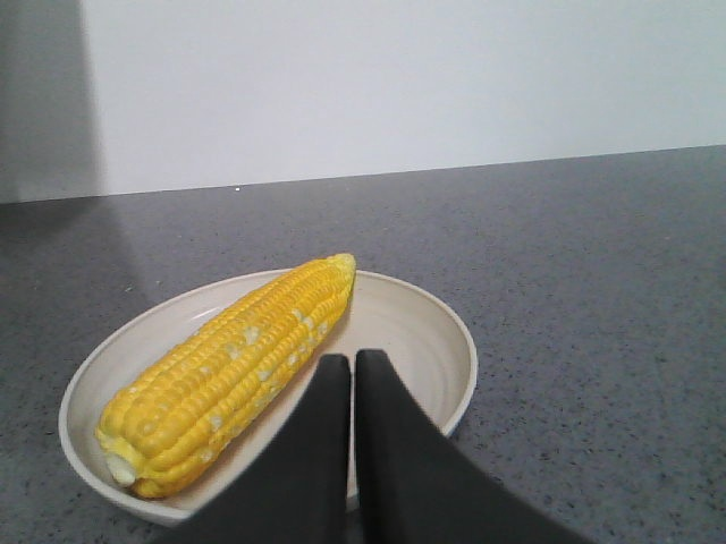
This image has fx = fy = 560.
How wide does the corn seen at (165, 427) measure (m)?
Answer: 0.047m
